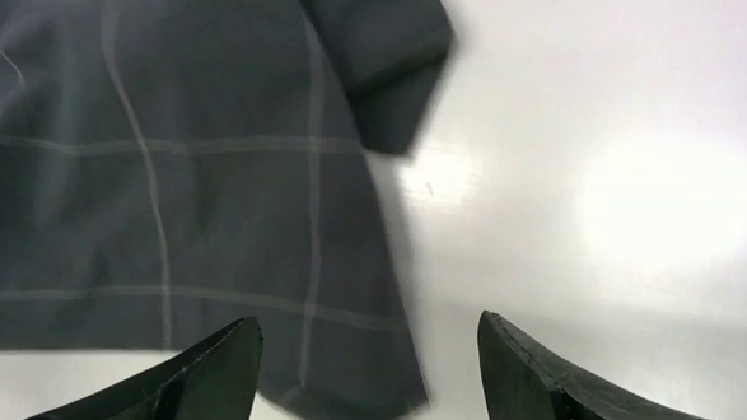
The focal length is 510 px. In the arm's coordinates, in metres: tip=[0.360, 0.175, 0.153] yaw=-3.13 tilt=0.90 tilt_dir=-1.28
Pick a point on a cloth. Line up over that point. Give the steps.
Cloth: at (182, 103)
Where the gripper would land: (455, 290)
Offset right in the picture ≈ -0.137 m
Offset up in the picture ≈ 0.102 m
Picture right, in the arm's axes = (cos(yaw), sin(yaw)) = (cos(-3.13), sin(-3.13)) = (-1.000, -0.012)
Picture up, in the arm's axes = (-sin(yaw), cos(yaw)) = (0.012, -1.000)
Move = offset right × picture right + offset up × picture up = -0.137 × (-1.000, -0.012) + 0.102 × (0.012, -1.000) = (0.138, -0.100) m
Goal = tip + move = (0.360, 0.175) + (0.138, -0.100) = (0.498, 0.075) m
Length of the move = √(0.138² + (-0.100)²) = 0.170 m
Lined up before moving (within 0.02 m)? 0.170 ≥ 0.02, so no
